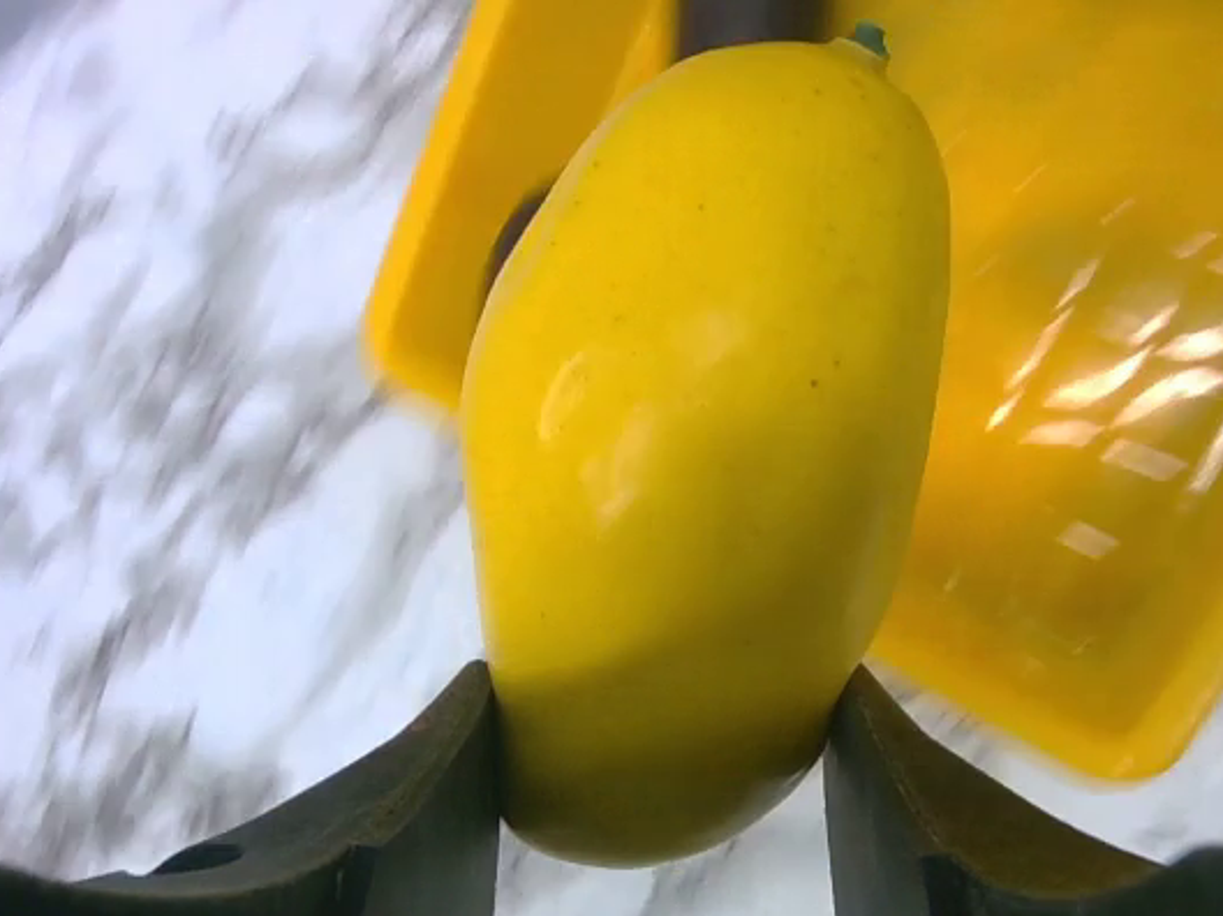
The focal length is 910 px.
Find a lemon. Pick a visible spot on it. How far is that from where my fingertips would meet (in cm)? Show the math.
Where the fingertips would meet: pixel (676, 680), depth ~ 14.9 cm
Lemon: pixel (708, 417), depth ~ 9.8 cm
Forward = object depth - fingertip depth = 9.8 - 14.9 = -5.1 cm
Right of the fingertips ~ 0.6 cm
Down from the fingertips ~ -3.5 cm
Straight-line distance = sqrt(forward**2 + right**2 + down**2) = sqrt((-5.1)**2 + 0.6**2 + (-3.5)**2) = 6.2 cm
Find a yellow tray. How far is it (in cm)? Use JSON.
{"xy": [1124, 348], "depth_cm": 25.2}
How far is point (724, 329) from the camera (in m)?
0.10
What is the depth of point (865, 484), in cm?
10.7
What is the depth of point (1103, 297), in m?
0.25
